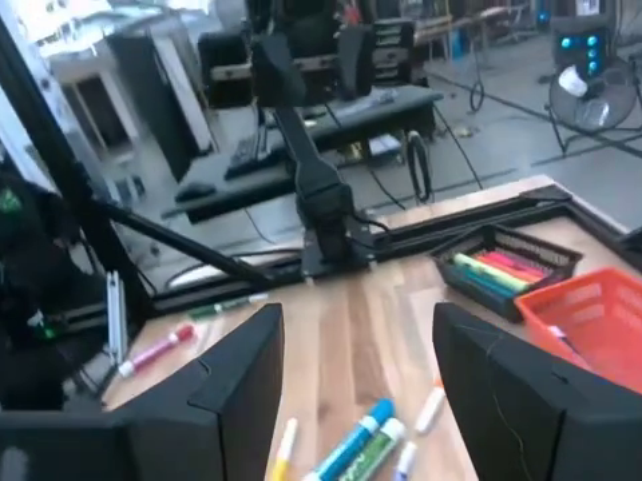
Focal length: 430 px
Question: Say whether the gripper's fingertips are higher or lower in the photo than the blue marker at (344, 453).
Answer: higher

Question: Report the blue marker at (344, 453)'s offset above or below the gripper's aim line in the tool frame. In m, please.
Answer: down: 0.267 meters

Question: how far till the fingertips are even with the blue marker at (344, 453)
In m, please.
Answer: 0.208 meters

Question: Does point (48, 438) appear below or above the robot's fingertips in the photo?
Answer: below

